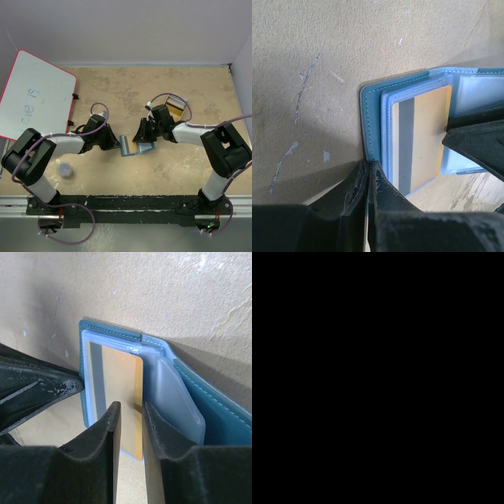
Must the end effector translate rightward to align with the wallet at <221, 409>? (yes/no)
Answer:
Yes.
